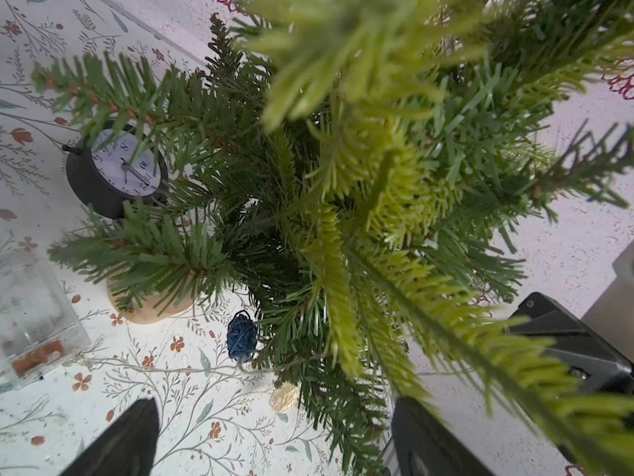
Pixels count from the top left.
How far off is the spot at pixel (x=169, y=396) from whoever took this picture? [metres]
0.277 metres
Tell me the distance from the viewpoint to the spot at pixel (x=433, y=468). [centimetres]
6.9 centimetres
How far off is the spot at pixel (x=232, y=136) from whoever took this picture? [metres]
0.141 metres
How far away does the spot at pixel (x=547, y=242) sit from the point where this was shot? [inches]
26.4 inches
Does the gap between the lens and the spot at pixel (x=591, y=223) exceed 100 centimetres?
no
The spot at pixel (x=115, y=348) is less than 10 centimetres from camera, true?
no
